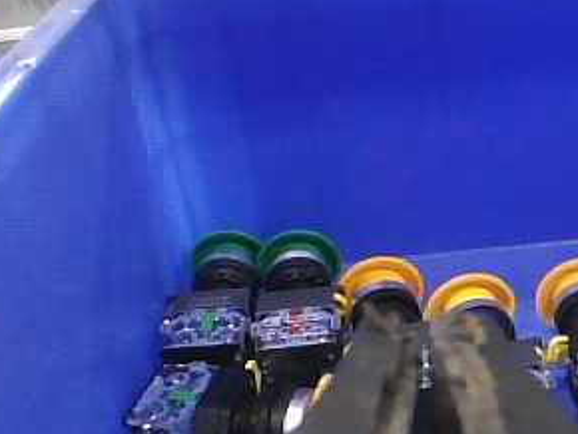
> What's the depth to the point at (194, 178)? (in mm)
452 mm.
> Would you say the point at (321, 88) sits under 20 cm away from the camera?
No.
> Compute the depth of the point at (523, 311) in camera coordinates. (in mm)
427 mm.
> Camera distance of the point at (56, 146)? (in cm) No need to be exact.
33 cm.
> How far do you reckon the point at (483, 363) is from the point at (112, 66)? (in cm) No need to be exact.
32 cm.
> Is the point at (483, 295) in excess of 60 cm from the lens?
No.
